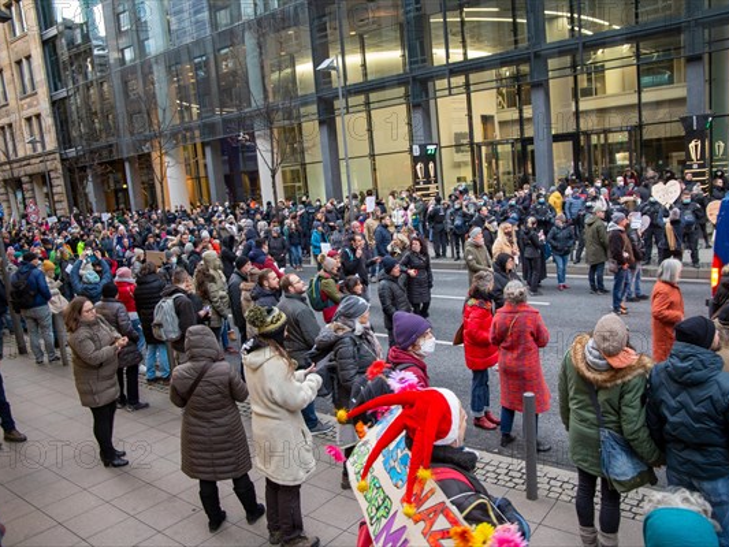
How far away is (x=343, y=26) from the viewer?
31326mm

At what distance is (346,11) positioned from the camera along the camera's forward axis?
31.2 meters

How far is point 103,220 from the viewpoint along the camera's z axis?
3378 cm

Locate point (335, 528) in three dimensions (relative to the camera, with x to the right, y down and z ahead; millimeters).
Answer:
(-235, 2095, 5370)

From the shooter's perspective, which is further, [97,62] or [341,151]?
[97,62]

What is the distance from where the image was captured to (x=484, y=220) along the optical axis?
16185mm

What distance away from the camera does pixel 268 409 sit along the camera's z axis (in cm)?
488

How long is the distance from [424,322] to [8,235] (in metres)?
32.8

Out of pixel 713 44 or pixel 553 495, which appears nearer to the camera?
pixel 553 495

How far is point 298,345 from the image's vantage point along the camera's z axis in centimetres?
714

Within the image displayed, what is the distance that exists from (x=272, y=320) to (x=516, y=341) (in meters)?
2.58

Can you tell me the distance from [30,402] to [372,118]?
2532 cm

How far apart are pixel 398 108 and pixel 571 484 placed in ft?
90.0

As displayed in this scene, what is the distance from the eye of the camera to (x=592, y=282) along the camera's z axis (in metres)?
13.1

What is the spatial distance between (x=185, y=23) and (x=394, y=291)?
3468cm

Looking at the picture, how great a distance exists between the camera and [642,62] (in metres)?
24.0

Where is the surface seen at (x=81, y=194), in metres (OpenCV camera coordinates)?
(-19.89, -5.53, 46.17)

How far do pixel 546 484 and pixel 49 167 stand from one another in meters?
53.3

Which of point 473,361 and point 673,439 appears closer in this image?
point 673,439

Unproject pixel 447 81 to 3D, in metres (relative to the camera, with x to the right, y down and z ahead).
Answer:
(3.61, -8.31, 28.21)

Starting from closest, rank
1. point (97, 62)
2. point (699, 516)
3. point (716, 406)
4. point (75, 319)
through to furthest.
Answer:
point (699, 516) → point (716, 406) → point (75, 319) → point (97, 62)

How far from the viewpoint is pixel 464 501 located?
2868 mm

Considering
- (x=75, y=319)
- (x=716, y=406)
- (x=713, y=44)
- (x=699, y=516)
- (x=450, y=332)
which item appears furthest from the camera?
(x=713, y=44)
